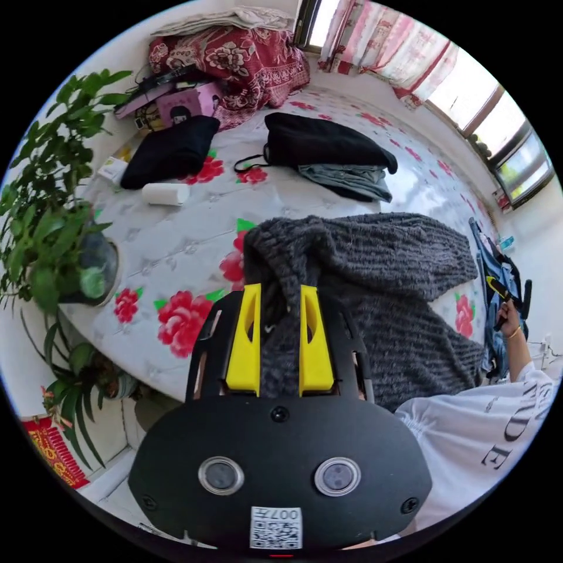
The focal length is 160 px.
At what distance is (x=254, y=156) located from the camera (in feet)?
1.246

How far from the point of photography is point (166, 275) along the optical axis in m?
0.283

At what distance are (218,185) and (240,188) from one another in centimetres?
6.0

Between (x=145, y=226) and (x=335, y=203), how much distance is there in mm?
475

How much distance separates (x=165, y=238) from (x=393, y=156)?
0.647 m

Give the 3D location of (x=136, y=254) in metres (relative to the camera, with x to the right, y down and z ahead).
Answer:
(-0.334, -0.071, 0.282)

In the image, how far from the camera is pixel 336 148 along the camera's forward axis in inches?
12.02

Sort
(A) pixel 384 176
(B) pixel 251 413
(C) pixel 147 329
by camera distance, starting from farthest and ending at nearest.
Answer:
1. (A) pixel 384 176
2. (C) pixel 147 329
3. (B) pixel 251 413

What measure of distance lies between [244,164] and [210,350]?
0.474 m

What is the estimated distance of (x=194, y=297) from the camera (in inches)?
11.10

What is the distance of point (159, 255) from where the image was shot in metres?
0.290

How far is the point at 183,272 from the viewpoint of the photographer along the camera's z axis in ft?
0.950

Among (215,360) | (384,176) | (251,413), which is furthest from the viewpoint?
(384,176)

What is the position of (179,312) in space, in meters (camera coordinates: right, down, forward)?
(-0.193, 0.049, 0.271)

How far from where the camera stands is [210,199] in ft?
1.092

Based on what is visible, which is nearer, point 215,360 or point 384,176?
point 215,360

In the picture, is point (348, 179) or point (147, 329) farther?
point (348, 179)

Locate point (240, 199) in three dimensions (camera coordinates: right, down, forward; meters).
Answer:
(-0.097, -0.200, 0.342)

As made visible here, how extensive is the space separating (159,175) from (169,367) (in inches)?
18.35

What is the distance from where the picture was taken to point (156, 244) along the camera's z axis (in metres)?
0.294

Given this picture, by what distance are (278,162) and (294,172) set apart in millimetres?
54

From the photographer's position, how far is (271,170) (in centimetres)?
37.7

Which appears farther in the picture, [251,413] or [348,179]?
[348,179]
